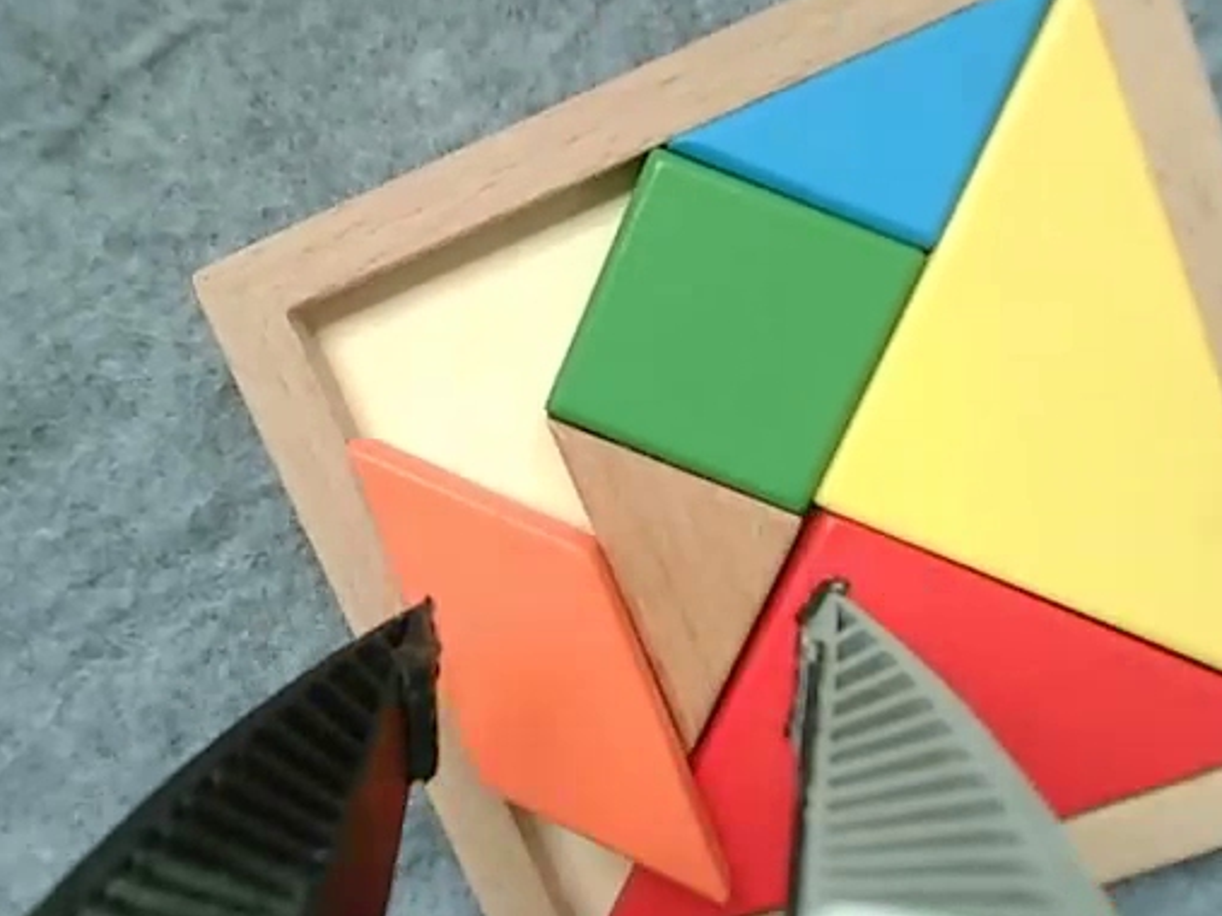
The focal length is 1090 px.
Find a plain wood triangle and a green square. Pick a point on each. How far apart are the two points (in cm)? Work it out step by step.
Plain wood triangle: pixel (695, 548), depth ≈ 13.8 cm
Green square: pixel (736, 321), depth ≈ 13.2 cm
Offset in the image plane ≈ 2.8 cm
Depth offset = 13.8 - 13.2 = 0.6 cm
Total distance = √(offset in the image plane² + depth offset²) = √(2.8² + 0.6²) = 2.9 cm
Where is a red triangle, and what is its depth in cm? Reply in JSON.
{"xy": [1107, 717], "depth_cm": 13.6}
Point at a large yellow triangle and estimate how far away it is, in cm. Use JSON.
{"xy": [1042, 435], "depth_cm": 13.1}
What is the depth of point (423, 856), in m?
0.159
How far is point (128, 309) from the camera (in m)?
0.150
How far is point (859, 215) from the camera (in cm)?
12.9
